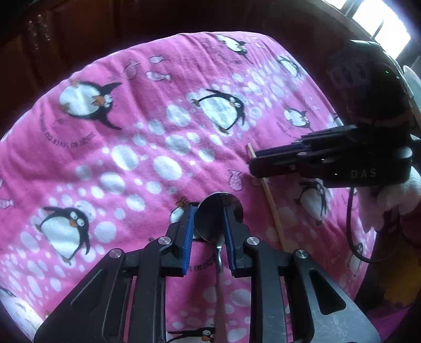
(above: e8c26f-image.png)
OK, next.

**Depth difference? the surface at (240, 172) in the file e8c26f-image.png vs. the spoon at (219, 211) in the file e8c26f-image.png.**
Around 1.1 inches

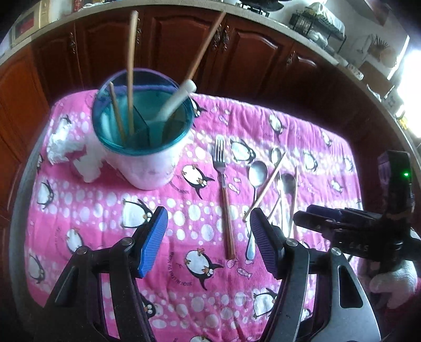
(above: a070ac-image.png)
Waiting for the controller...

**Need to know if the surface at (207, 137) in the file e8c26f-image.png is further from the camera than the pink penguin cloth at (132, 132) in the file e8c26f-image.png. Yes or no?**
Yes

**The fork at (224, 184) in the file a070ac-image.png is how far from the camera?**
Around 10.7 inches

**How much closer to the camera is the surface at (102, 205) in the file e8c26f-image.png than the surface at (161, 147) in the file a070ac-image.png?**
1.8 inches

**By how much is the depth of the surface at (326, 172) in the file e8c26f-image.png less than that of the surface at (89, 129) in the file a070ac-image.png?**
6.1 inches

